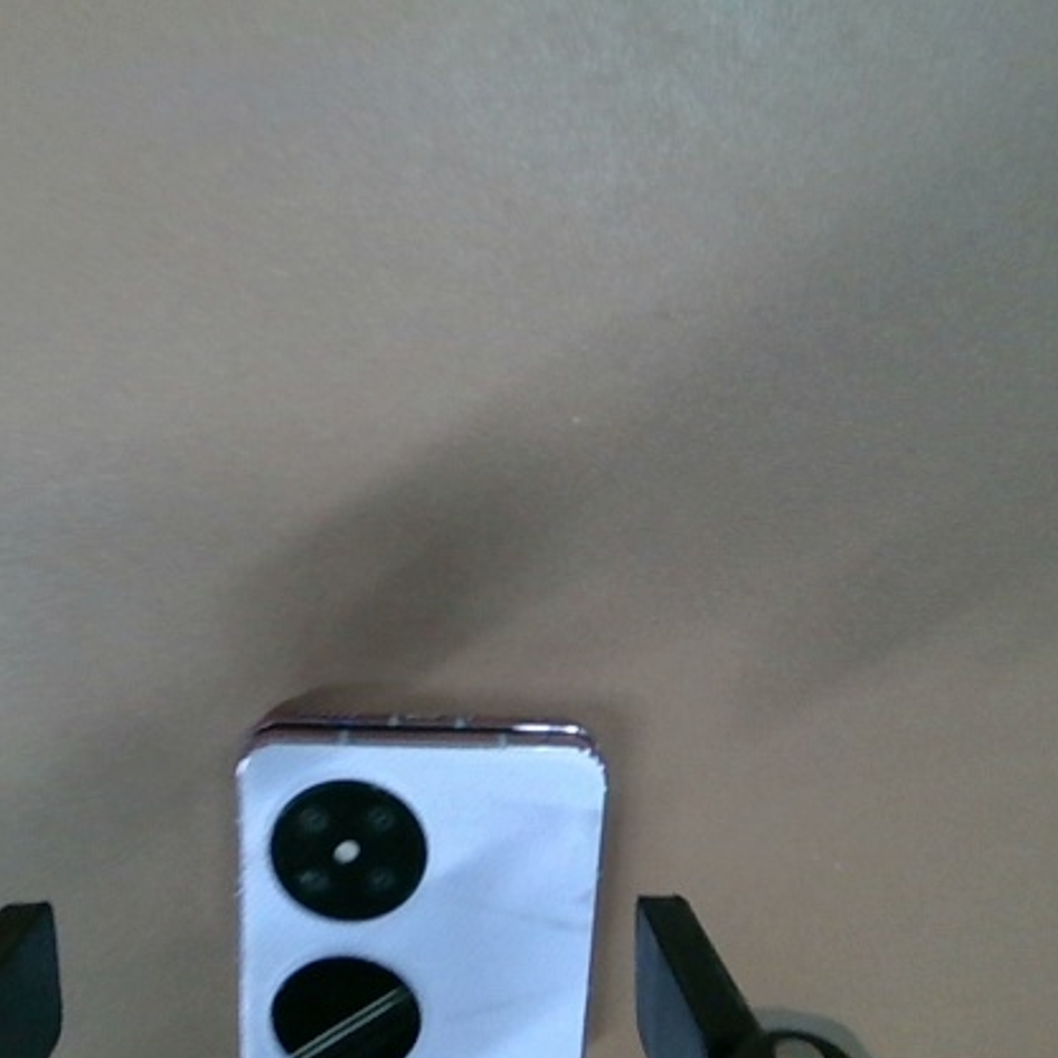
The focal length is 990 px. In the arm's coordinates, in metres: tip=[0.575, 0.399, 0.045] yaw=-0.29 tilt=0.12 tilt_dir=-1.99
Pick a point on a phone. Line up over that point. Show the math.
Phone: pixel (419, 848)
Where the gripper would land: (357, 832)
Gap right in the image ≈ 0.013 m
Gap up in the image ≈ -0.004 m
Image right, in the arm's axes = (cos(yaw), sin(yaw)) = (cos(-0.29), sin(-0.29)) = (0.958, -0.286)
Image up, in the arm's axes = (-sin(yaw), cos(yaw)) = (0.286, 0.958)
Move = gap right * image right + gap up * image up = 0.013 * (0.958, -0.286) + (-0.004) * (0.286, 0.958) = (0.011, -0.008) m
Goal = tip + move = (0.575, 0.399) + (0.011, -0.008) = (0.586, 0.391) m
Distance to move = sqrt(0.011^2 + (-0.008)^2) = 0.014 m
Lined up before the move (within 0.02 m)? 0.014 < 0.02, so yes
